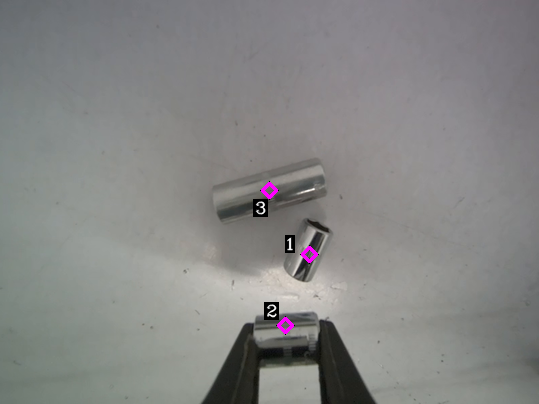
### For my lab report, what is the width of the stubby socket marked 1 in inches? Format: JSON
{"answer_in": 0.5}

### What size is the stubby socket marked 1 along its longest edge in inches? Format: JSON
{"answer_in": 1.1}

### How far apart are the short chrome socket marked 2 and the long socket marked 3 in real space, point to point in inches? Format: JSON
{"answer_in": 1.9}

